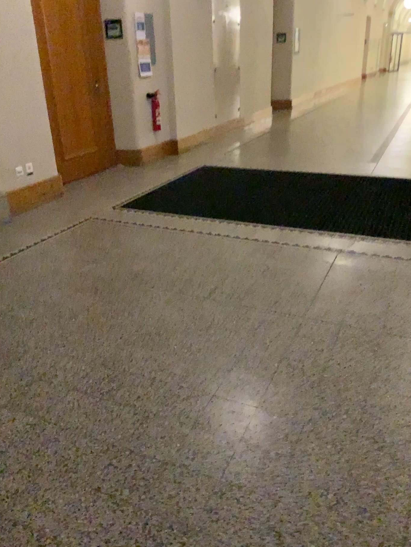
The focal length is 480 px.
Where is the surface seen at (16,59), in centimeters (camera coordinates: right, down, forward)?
(-169, -192, 423)

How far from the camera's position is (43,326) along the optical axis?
8.48 ft

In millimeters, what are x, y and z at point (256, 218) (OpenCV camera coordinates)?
(445, -477, 4121)

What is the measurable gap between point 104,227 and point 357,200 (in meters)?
2.36

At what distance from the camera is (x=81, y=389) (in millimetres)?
2099

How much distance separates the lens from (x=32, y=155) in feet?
15.1

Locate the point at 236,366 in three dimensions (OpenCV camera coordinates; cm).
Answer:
(14, 43, 222)

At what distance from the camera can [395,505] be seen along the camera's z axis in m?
1.53

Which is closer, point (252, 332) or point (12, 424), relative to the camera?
point (12, 424)

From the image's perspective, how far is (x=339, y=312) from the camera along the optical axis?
264 cm

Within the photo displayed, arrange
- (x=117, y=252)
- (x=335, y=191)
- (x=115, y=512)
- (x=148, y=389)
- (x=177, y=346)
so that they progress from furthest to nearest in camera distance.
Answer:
(x=335, y=191)
(x=117, y=252)
(x=177, y=346)
(x=148, y=389)
(x=115, y=512)

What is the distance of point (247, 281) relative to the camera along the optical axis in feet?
9.92

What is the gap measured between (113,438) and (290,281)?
5.22 ft

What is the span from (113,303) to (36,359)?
0.62 metres

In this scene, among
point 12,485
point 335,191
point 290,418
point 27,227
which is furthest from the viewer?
point 335,191

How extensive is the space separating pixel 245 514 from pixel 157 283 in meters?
1.72

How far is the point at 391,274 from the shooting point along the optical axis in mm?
3062

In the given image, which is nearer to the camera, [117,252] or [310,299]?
[310,299]

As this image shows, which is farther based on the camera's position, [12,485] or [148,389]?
[148,389]

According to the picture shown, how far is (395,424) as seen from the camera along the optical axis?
1.85 m

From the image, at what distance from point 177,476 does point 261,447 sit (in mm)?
326

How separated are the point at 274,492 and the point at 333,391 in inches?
23.3

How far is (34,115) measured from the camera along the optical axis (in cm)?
456
